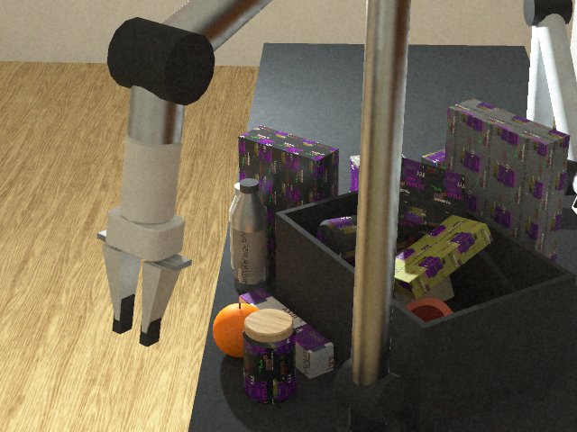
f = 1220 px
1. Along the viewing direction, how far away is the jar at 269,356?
1.67 metres
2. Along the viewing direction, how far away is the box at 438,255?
1.74 metres
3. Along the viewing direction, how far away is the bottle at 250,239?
1.94 metres
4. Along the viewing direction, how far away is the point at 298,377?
1.77 metres
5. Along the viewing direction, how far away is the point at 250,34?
5.44 metres
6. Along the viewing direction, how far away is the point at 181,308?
3.67 metres
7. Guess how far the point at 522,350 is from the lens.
1.70 metres
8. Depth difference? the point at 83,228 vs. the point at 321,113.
1.48 metres
